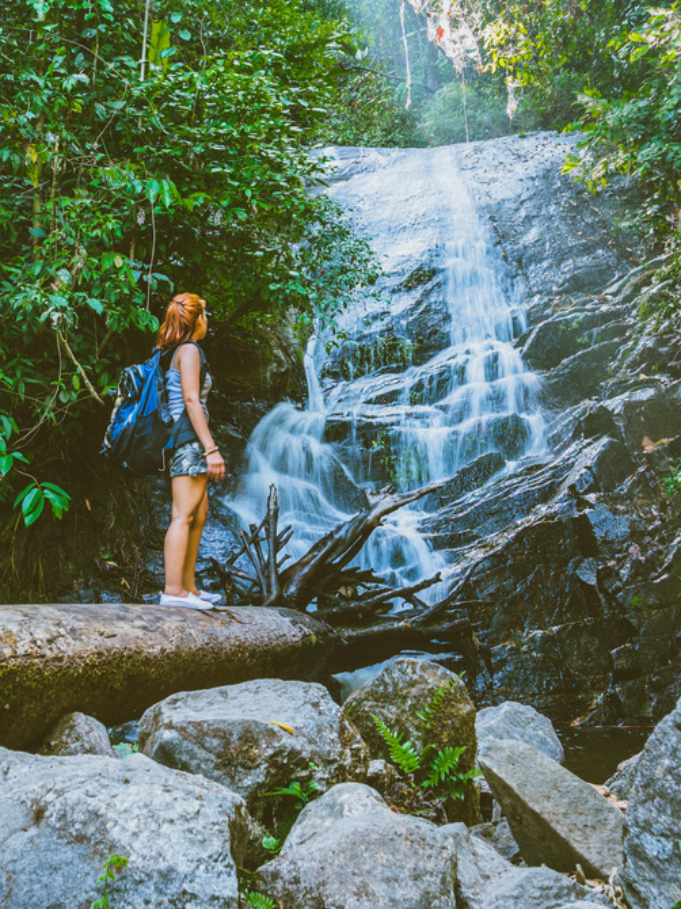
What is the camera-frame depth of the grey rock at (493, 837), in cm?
308.8
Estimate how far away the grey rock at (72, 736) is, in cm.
305.3
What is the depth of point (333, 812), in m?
2.309
